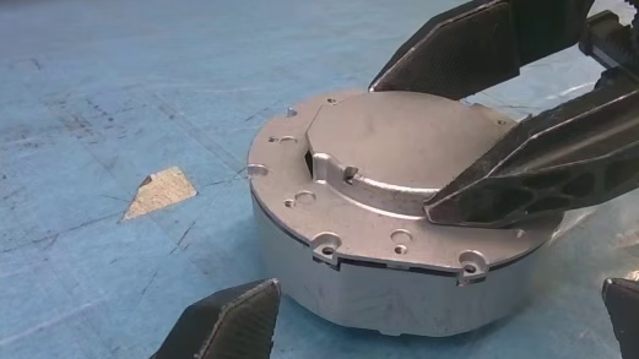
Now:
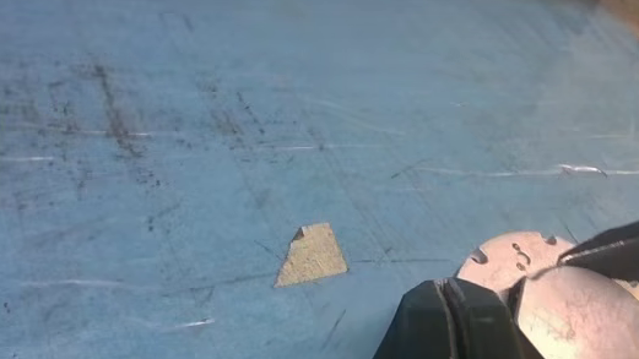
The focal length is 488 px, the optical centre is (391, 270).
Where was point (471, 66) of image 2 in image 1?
[333, 26]
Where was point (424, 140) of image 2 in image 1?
[282, 87]
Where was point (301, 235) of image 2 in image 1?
[149, 181]
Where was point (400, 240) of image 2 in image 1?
hidden
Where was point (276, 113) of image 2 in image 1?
[126, 103]
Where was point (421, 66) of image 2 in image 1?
[278, 38]
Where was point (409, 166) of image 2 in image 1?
[264, 108]
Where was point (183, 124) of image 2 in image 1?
[31, 132]
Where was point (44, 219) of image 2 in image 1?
out of view
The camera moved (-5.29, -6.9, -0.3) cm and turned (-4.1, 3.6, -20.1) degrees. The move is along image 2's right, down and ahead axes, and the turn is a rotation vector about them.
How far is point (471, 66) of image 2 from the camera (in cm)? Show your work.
Same point in image 1: (333, 26)
Lens distortion: small
Without the rotation = (333, 26) rotated by (4.1, -3.6, 20.1) degrees = (397, -31)
Shift in y = -31 − 66 = -97 px
Pixels from centre = -31 − 270 = -301 px
Depth = (focal length × move down − pixels from centre × move ahead) ÷ shift = (488 × (-6.9) − (-301) × (-0.3)) ÷ (-97) = (-3367.2 − 90.3) ÷ (-97) = -3457.5 ÷ (-97) = 35.6 cm
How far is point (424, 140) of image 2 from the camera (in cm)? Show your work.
Same point in image 1: (282, 87)
Lens distortion: small
Without the rotation = (282, 87) rotated by (4.1, -3.6, 20.1) degrees = (325, 11)
Shift in y = 11 − 140 = -129 px
Pixels from centre = 11 − 270 = -259 px
Depth = (focal length × move down − pixels from centre × move ahead) ÷ shift = (488 × (-6.9) − (-259) × (-0.3)) ÷ (-129) = (-3367.2 − 77.7) ÷ (-129) = -3444.9 ÷ (-129) = 26.7 cm
